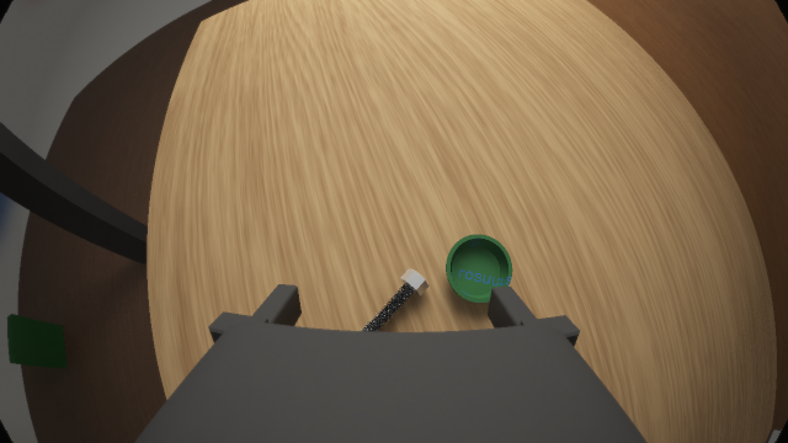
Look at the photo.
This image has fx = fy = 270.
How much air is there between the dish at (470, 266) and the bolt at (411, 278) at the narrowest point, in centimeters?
1.6 centimeters

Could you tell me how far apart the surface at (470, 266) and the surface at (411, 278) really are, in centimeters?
5.5 centimeters

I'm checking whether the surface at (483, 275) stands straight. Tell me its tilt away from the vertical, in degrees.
90°

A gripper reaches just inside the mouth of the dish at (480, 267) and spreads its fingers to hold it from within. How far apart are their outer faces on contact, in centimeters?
5.0 centimeters

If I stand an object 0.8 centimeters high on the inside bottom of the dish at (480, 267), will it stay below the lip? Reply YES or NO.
YES

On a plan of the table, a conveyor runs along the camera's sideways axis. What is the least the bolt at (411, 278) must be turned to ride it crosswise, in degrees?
43°

